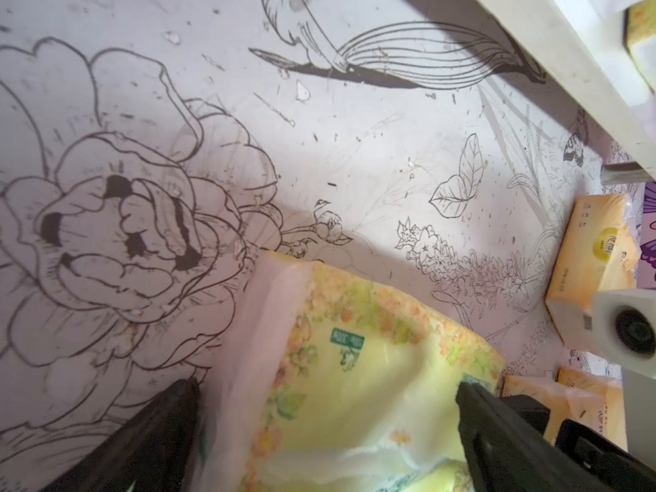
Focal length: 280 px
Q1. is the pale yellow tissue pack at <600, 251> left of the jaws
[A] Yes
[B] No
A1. [B]

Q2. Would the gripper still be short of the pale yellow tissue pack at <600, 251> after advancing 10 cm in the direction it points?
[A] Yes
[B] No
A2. [A]

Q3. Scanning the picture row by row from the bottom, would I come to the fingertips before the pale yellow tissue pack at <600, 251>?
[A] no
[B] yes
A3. [B]

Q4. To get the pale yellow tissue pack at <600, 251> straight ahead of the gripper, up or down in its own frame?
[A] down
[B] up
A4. [A]

